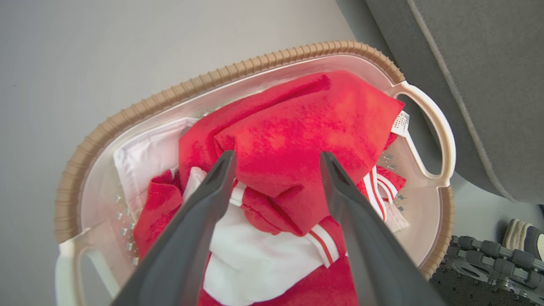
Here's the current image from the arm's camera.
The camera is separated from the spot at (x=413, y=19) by 0.285 meters.
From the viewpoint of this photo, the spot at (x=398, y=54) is 0.347 meters away.
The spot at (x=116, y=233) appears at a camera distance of 0.144 meters.
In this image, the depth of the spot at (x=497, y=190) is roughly 0.306 meters.
